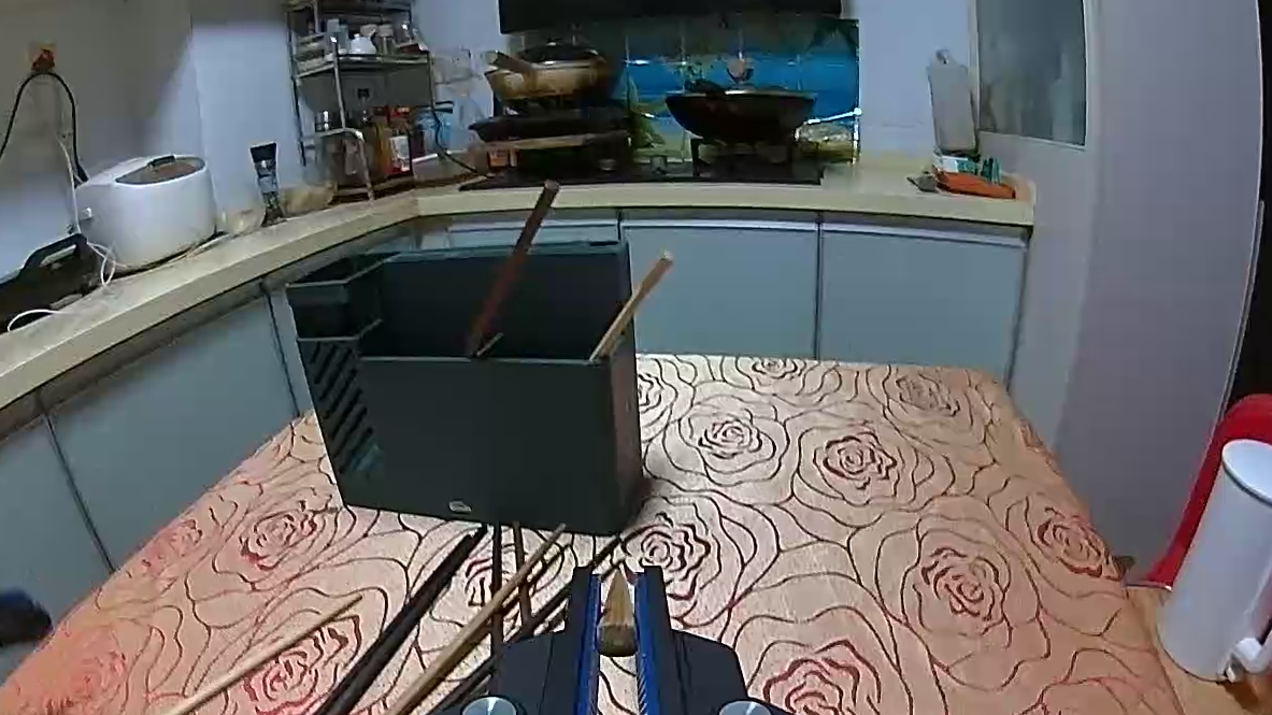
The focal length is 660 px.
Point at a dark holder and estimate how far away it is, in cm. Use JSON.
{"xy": [495, 412], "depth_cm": 37.3}
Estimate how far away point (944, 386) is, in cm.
55.3
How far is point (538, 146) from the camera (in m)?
1.238
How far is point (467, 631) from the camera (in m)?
0.315
